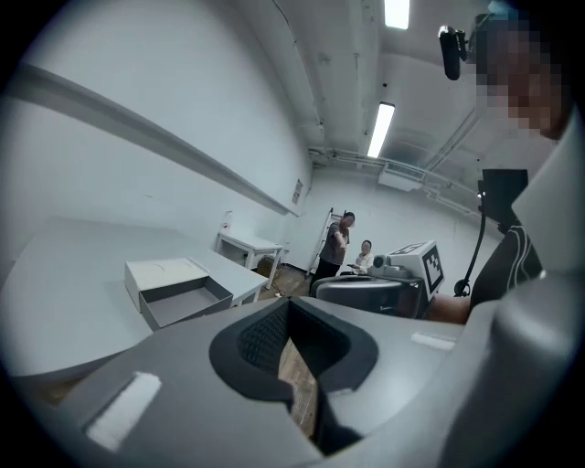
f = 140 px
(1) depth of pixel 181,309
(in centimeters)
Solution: about 29.1 cm
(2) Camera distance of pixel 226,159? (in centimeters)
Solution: about 123.1 cm
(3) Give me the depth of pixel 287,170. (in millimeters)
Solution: about 2506 mm
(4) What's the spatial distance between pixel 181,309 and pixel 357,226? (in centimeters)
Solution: about 385.9 cm
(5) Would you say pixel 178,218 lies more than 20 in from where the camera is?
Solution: yep
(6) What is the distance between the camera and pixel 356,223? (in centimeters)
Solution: about 352.8 cm
